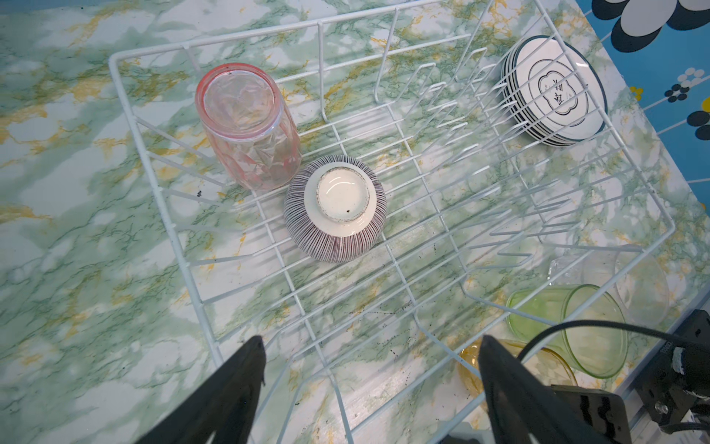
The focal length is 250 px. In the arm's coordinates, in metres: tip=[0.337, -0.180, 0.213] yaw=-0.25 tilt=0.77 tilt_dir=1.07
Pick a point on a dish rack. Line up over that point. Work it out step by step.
Dish rack: at (366, 327)
Going straight down, the gripper lands at: (326, 305)
Error right in the picture ≈ 0.046 m
Error up in the picture ≈ -0.024 m
Picture right, in the arm's axes = (cos(yaw), sin(yaw)) = (cos(-0.25), sin(-0.25)) = (0.969, -0.247)
Picture up, in the arm's axes = (-sin(yaw), cos(yaw)) = (0.247, 0.969)
Move = error right × picture right + error up × picture up = 0.046 × (0.969, -0.247) + (-0.024) × (0.247, 0.969) = (0.039, -0.035) m
Target = tip + move = (0.337, -0.180) + (0.039, -0.035) = (0.376, -0.215) m
Length of the move = √(0.039² + (-0.035)²) = 0.052 m
Lined up already (within 0.02 m)? 0.052 ≥ 0.02, so no
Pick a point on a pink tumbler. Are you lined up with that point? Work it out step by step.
Pink tumbler: at (247, 122)
Going straight down, the gripper lands at: (326, 305)
Error right in the picture ≈ -0.075 m
Error up in the picture ≈ 0.133 m
Picture right, in the arm's axes = (cos(yaw), sin(yaw)) = (cos(-0.25), sin(-0.25)) = (0.969, -0.247)
Picture up, in the arm's axes = (-sin(yaw), cos(yaw)) = (0.247, 0.969)
Move = error right × picture right + error up × picture up = -0.075 × (0.969, -0.247) + 0.133 × (0.247, 0.969) = (-0.040, 0.147) m
Target = tip + move = (0.337, -0.180) + (-0.040, 0.147) = (0.297, -0.033) m
Length of the move = √((-0.040)² + 0.147²) = 0.152 m
Lined up (within 0.02 m)? 0.152 ≥ 0.02, so no
